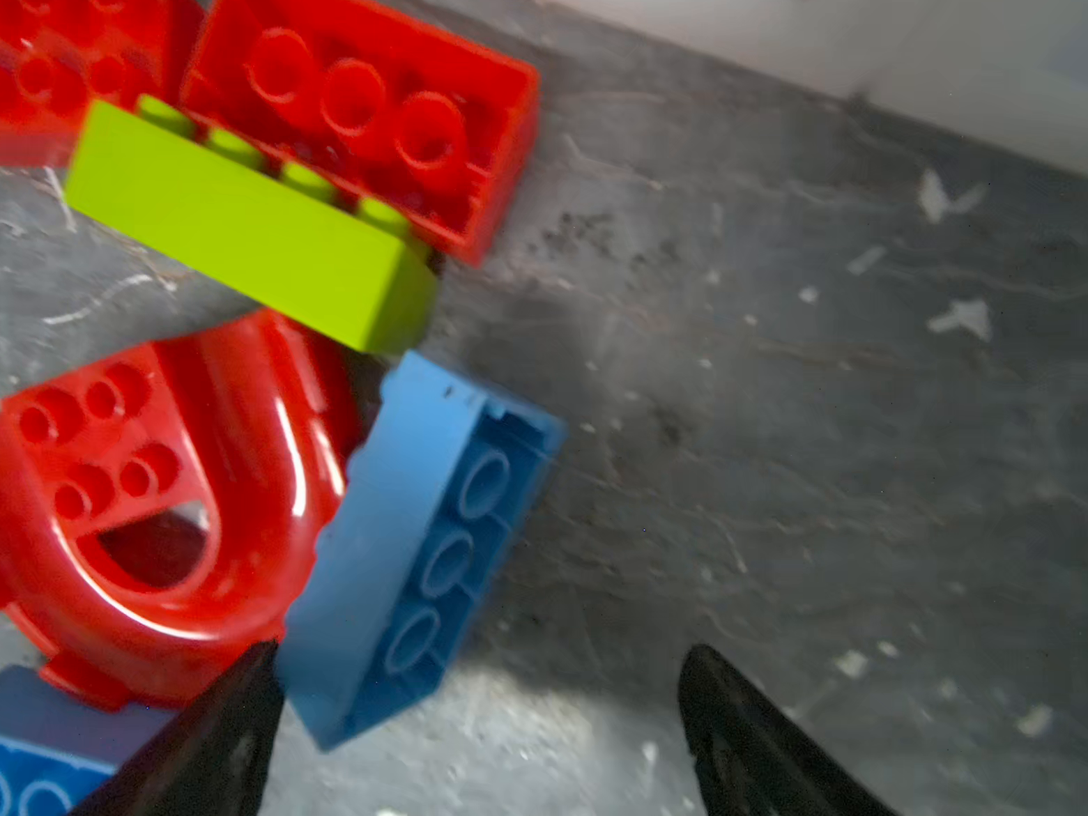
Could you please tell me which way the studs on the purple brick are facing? There's no purple brick in view.
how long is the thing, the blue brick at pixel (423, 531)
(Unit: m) Around 0.063 m
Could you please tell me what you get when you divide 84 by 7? Dividing 84 by 7 gives 12.
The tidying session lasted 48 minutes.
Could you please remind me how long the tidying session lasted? The tidying session lasted 48 minutes.
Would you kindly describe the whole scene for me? Several plastic toy building bricks in red, lime green and blue lie on a dark grey, marbled surface, along with a glossy, curved red piece. They are gathered towards the left, while the right side is mostly clear. Two dark gripper fingers reach in from the bottom edge.
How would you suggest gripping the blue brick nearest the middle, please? Grip it gently across its long sides.
